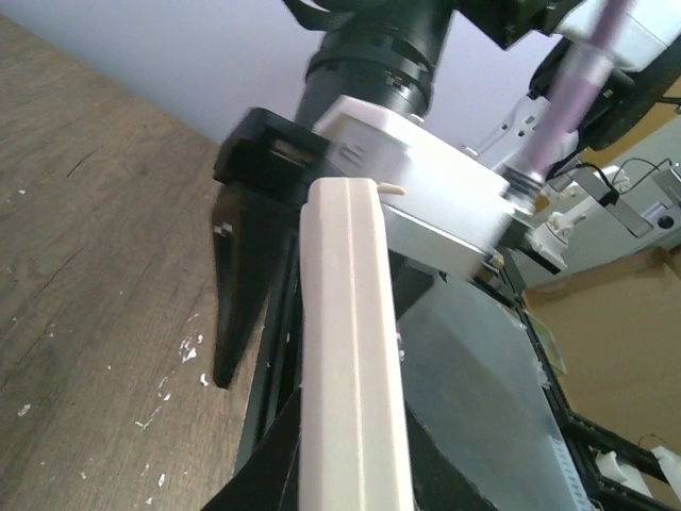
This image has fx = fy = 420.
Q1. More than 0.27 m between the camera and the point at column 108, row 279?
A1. yes

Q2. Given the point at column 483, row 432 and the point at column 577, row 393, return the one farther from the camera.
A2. the point at column 577, row 393

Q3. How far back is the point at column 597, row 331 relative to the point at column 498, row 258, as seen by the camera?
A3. ~2.139 m

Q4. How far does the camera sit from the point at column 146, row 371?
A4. ~0.350 m

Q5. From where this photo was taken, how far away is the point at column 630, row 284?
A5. ~3.214 m

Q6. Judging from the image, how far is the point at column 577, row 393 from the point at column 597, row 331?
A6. ~0.515 m

